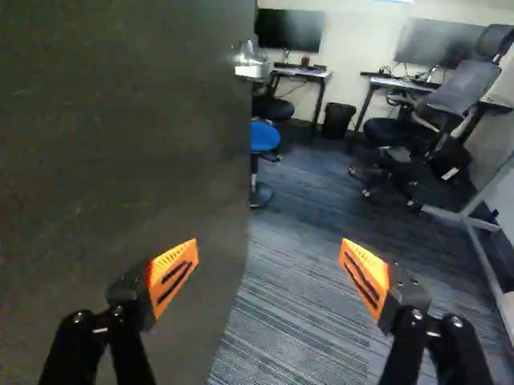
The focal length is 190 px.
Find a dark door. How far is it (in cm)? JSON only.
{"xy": [121, 153], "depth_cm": 18.2}
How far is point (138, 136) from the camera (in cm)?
19.7
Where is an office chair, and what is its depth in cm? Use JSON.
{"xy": [450, 96], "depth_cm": 133.6}
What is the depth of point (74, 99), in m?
0.13
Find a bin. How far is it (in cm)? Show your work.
Pixel: (337, 119)
Edge pixels: (324, 119), (348, 123)
Apparent size = sqrt((348 - 324)^2 + (123 - 119)^2) = 24 px
Actual size ≈ 32.1 cm
Distance = focal length * actual size / apparent size = 190 * 32.1 / 24 = 254.1 cm
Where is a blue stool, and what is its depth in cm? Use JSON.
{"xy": [264, 139], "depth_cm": 120.8}
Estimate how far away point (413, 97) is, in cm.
203.3
